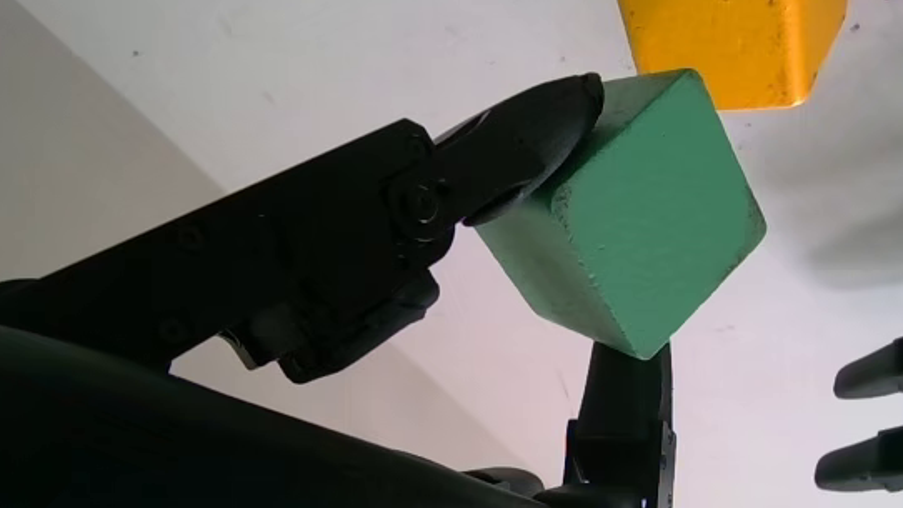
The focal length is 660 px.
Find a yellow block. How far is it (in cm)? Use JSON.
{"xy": [732, 15], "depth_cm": 16.1}
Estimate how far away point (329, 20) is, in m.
0.369
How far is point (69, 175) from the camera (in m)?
0.566
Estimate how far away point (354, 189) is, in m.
0.088
